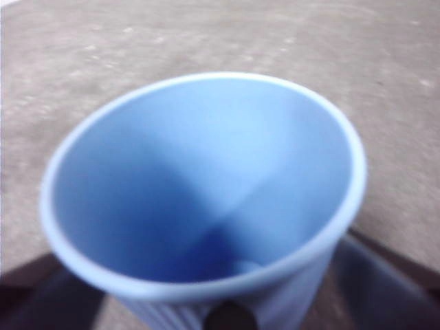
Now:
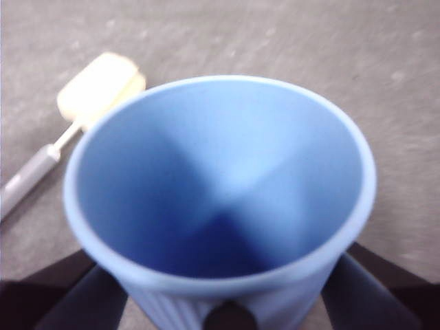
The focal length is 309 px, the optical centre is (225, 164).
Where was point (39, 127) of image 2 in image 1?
[44, 120]
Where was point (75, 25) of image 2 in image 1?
[93, 30]
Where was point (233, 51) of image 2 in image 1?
[250, 56]
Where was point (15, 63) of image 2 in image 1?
[29, 62]
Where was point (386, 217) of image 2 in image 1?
[424, 225]
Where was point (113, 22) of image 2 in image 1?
[130, 29]
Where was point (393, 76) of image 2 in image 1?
[422, 83]
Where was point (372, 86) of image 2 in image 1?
[400, 91]
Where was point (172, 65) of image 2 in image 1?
[187, 68]
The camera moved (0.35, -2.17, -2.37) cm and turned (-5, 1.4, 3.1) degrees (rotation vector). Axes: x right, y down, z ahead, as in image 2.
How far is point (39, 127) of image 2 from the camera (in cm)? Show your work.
In image 1: (44, 120)
Lens distortion: small
Without the rotation = (44, 120) rotated by (5, -1.4, -3.1) degrees = (28, 102)
Parallax in y = 102 − 127 = -25 px
Pixels from centre = 102 − 164 = -62 px
Depth = (focal length × move down − pixels from centre × move ahead) / parallax = (309 × (-2.17) − (-62) × (-2.37)) / (-25) = (-670.53 − 146.94) / (-25) = -817.47 / (-25) = 32.7 cm
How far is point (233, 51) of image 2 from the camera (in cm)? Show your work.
In image 1: (250, 56)
Lens distortion: small
Without the rotation = (250, 56) rotated by (5, -1.4, -3.1) degrees = (236, 24)
Parallax in y = 24 − 51 = -27 px
Pixels from centre = 24 − 164 = -140 px
Depth = (focal length × move down − pixels from centre × move ahead) / parallax = (309 × (-2.17) − (-140) × (-2.37)) / (-27) = (-670.53 − 331.8) / (-27) = -1002.33 / (-27) = 37.1 cm
